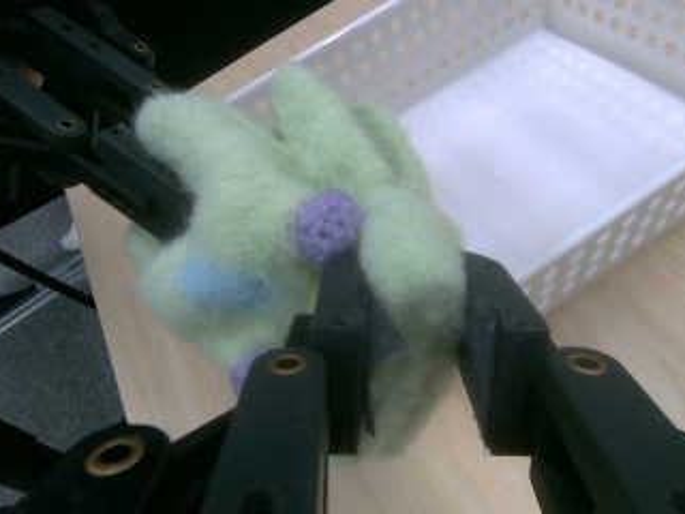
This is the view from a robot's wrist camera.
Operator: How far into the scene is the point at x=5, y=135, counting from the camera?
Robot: 13.7 centimetres
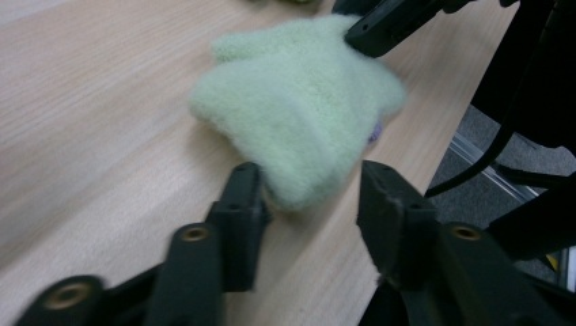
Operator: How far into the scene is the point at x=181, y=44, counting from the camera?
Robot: 14.7 centimetres
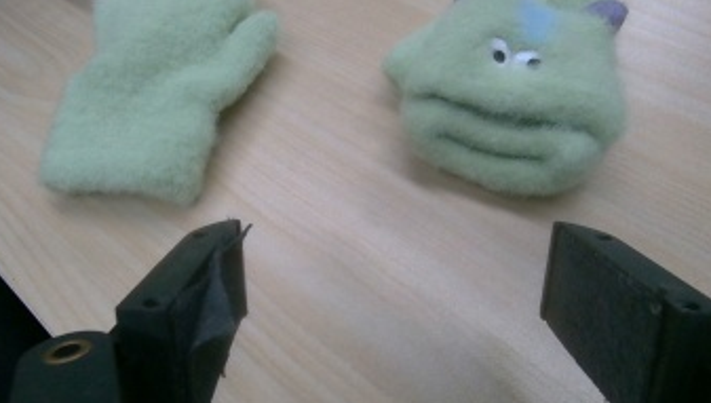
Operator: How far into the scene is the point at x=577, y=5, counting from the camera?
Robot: 19.3 centimetres
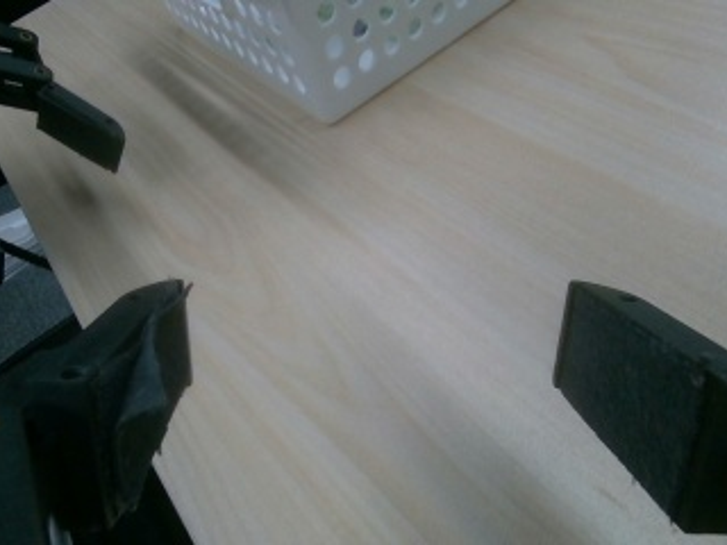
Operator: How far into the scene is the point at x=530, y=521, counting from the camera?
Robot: 13.3 centimetres
